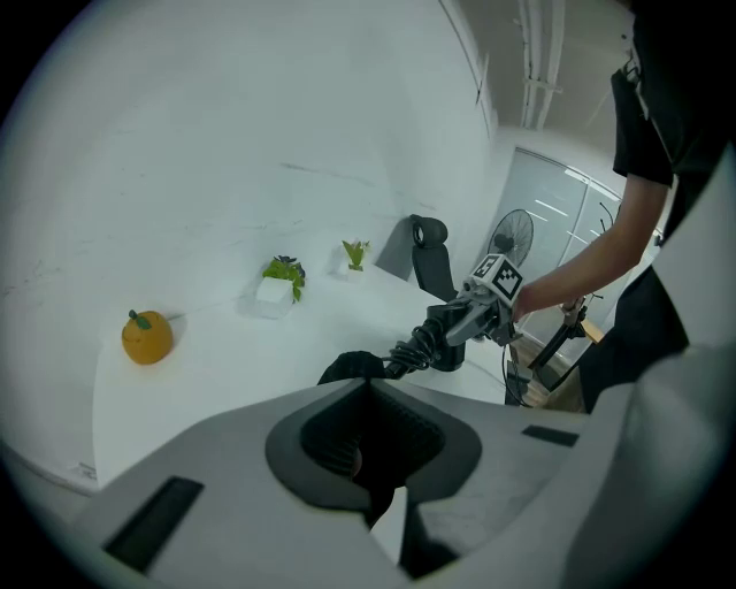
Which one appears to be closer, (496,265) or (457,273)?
(496,265)

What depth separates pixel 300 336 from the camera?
0.337m

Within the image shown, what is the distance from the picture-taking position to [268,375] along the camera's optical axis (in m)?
0.248

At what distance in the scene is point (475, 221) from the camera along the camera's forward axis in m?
2.151

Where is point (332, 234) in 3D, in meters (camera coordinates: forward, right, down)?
(0.522, -0.103, -0.190)

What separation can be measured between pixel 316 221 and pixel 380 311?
30.7 cm

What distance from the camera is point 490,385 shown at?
31.1 centimetres

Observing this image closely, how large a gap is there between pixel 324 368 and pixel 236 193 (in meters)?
0.381

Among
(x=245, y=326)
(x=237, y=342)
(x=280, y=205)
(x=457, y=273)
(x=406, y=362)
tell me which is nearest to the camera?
(x=406, y=362)

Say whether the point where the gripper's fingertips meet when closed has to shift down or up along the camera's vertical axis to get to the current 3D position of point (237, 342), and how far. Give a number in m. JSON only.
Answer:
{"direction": "down", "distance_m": 0.037}

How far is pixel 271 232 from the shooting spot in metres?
0.373

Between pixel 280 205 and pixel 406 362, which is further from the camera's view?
pixel 280 205

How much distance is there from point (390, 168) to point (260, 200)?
0.477 metres

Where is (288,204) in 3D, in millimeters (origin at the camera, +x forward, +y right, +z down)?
(367, -186, -216)

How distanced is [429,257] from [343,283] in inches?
18.94

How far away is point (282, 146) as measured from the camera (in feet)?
0.923

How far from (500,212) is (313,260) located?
2669mm

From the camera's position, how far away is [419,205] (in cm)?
84.5

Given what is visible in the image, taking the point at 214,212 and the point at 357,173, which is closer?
the point at 214,212

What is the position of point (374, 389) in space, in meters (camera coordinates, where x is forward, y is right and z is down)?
(0.097, 0.005, 0.057)

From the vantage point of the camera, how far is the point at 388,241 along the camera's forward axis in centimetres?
78.6

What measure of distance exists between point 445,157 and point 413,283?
900mm

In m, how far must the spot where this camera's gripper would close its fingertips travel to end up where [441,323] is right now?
0.208

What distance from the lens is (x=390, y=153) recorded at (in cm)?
51.3

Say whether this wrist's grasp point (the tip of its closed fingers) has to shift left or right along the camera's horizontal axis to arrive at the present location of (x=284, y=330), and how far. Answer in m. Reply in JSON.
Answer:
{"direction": "left", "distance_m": 0.177}

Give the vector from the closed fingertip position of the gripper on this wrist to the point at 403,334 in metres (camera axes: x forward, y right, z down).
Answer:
(0.301, 0.082, 0.043)

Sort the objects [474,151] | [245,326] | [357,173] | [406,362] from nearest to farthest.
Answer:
1. [406,362]
2. [245,326]
3. [357,173]
4. [474,151]
